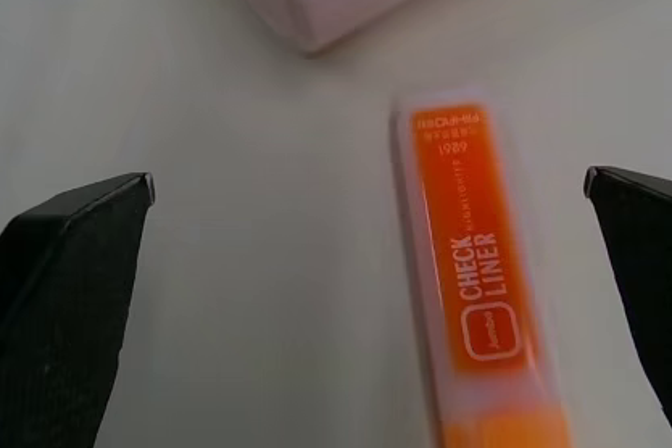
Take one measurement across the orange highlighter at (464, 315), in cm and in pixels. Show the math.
Actual span ≈ 2.3 cm
Edges: (421, 323), (532, 305)
Span in pixels = √((532 − 421)² + (323 − 305)²) = 112 px
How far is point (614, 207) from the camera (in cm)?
9.6
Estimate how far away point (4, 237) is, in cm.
7.3
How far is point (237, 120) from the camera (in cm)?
16.4
